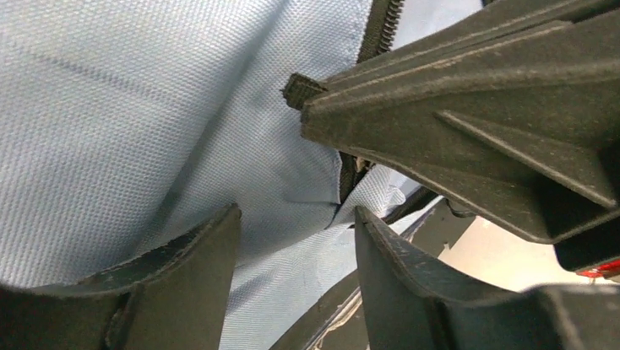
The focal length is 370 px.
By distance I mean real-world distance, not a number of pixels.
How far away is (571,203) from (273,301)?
0.17 meters

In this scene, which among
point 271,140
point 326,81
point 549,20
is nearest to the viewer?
point 549,20

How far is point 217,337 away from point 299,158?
7.6 centimetres

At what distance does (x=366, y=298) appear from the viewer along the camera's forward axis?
121 millimetres

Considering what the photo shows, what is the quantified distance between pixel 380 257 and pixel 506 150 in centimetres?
4.1

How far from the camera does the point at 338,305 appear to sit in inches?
12.22

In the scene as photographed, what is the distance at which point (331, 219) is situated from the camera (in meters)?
0.20

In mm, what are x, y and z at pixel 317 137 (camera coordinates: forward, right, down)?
(102, 2, -10)

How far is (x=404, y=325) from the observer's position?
74 mm

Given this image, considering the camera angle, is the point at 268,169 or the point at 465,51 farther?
the point at 268,169

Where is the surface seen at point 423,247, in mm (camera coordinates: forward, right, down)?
(378, 118, 75)

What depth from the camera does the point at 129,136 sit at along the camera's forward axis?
3.73 inches

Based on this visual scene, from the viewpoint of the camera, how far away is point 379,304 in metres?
0.10

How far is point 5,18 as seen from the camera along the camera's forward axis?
73 millimetres

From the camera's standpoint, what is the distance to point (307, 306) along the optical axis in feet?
0.80

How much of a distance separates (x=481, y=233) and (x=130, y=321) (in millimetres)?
472

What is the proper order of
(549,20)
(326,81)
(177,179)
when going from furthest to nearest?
(177,179) → (326,81) → (549,20)

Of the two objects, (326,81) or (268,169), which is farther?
(268,169)

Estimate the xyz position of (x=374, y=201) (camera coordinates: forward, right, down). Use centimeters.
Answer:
(19.0, 3.4, 1.4)

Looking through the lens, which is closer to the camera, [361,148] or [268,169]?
[361,148]

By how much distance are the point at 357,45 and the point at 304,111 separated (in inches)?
2.30

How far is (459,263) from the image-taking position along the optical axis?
17.00 inches
